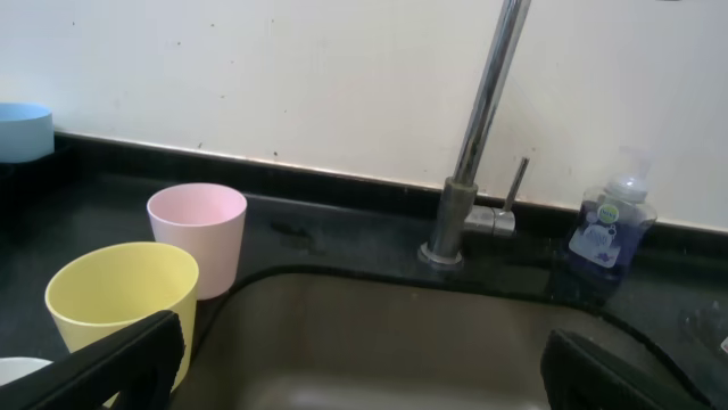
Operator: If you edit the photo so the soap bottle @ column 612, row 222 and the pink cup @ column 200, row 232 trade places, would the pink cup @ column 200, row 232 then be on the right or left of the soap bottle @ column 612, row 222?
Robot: right
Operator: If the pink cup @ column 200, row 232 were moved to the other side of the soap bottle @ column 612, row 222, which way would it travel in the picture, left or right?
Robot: right
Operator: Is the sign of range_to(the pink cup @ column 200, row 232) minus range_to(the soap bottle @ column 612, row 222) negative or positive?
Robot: negative
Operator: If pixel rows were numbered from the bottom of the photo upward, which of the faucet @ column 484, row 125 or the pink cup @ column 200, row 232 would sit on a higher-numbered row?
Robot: the faucet
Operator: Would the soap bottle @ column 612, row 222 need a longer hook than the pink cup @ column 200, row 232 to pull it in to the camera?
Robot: yes
